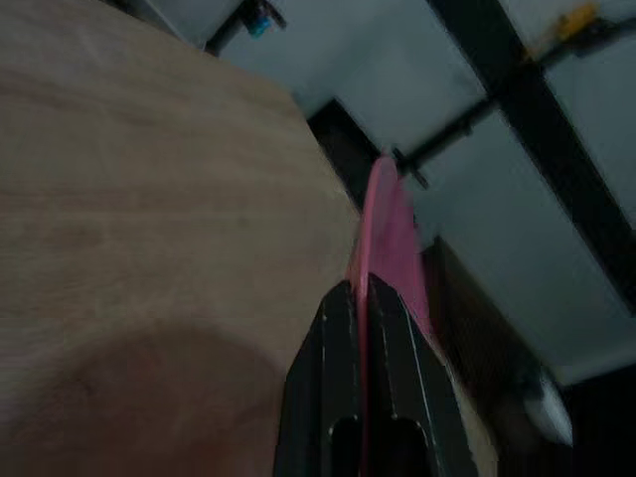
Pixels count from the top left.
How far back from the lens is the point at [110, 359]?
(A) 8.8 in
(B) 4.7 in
(A)
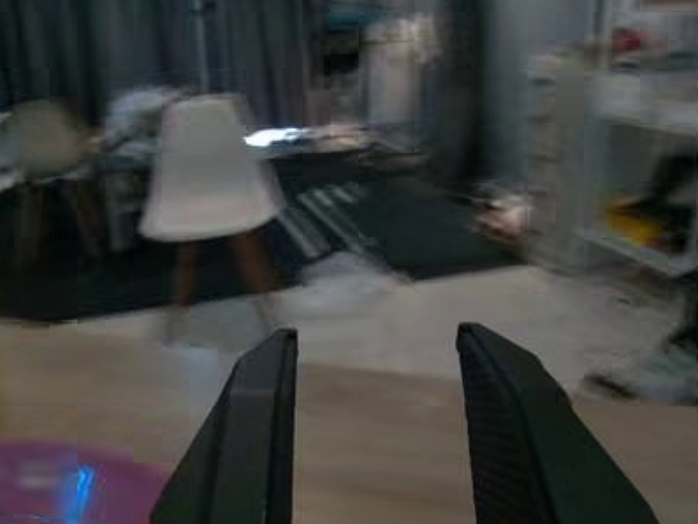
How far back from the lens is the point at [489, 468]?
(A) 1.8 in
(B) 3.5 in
(B)
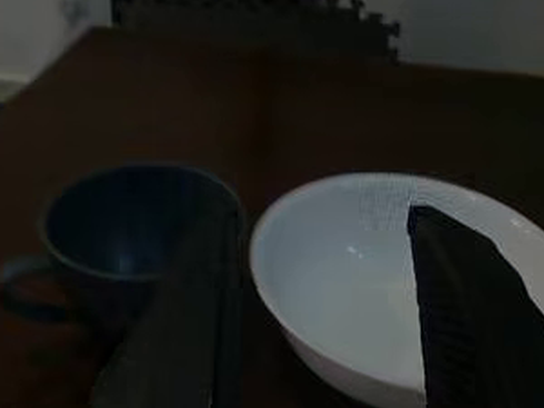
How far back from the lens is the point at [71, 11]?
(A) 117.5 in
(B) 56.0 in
(B)
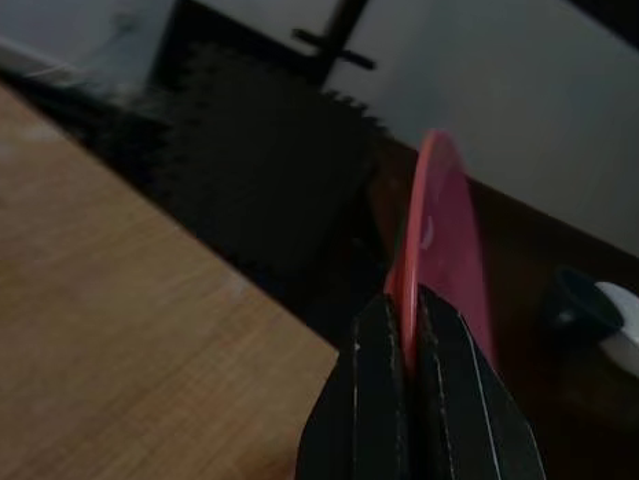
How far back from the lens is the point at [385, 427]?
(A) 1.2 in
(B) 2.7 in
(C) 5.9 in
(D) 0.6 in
(B)
